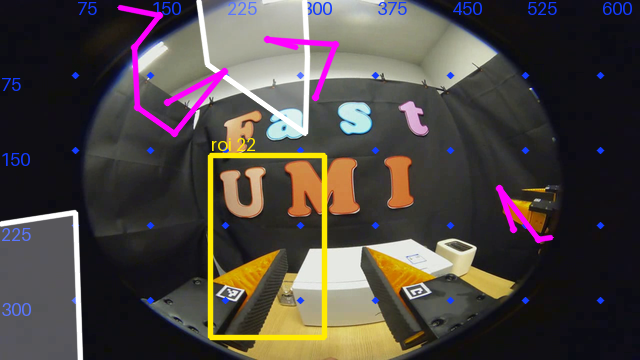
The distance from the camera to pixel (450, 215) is 720 mm.
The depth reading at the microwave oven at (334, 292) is 272 mm.
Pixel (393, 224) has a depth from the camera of 754 mm.
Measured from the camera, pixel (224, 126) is 818 mm away.
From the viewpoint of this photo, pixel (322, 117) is 821 mm away.
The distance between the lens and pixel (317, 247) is 773 mm.
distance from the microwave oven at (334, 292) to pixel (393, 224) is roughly 600 mm
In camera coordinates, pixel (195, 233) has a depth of 704 mm.
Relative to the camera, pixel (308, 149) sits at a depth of 799 mm.
